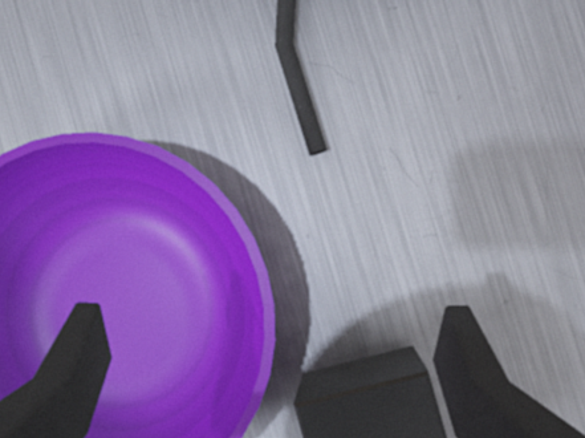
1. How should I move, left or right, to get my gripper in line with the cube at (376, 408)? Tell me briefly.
The answer is right.
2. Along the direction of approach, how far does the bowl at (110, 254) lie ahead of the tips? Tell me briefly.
Roughly 7.3 centimetres.
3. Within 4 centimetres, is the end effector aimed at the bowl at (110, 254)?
no
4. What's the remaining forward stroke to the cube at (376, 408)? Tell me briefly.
Around 1.4 centimetres forward.
